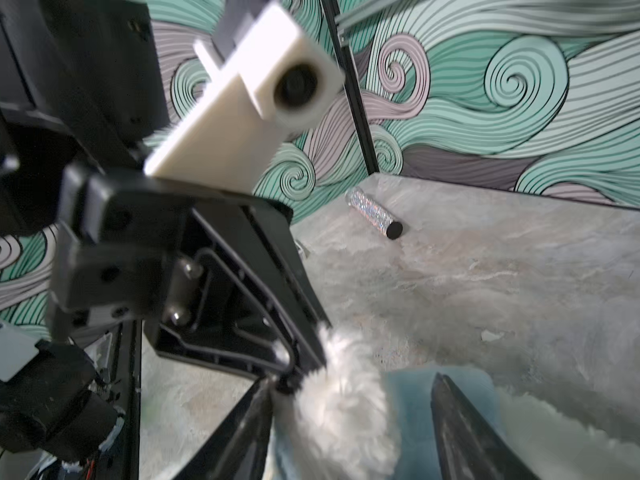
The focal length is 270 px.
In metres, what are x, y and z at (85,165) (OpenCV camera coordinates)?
(-0.081, -0.024, 0.105)

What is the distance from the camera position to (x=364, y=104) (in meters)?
0.79

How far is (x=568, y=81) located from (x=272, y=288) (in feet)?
1.85

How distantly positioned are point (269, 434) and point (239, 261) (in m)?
0.06

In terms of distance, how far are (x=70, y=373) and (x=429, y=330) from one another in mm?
433

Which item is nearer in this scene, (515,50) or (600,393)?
(600,393)

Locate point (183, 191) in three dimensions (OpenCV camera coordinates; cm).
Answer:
(-5.1, -1.8, 11.1)

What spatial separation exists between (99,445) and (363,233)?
497mm

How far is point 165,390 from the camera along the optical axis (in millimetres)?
445

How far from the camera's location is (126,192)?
0.10 meters

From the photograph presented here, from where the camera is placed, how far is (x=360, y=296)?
0.44 m

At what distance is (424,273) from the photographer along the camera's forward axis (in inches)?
16.56

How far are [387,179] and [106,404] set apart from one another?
0.71 meters

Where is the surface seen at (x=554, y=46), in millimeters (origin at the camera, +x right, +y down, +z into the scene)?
(370, -287, 380)

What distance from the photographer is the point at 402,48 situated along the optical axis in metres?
0.60

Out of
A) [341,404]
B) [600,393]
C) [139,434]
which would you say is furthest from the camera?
[139,434]

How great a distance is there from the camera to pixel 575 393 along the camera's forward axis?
225mm

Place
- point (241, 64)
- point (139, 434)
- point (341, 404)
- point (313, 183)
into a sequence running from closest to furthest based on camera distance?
1. point (341, 404)
2. point (241, 64)
3. point (139, 434)
4. point (313, 183)

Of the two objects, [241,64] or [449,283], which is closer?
[241,64]

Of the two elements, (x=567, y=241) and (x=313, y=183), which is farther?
(x=313, y=183)

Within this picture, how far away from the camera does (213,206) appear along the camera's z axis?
4.46 inches

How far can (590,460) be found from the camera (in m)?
0.19
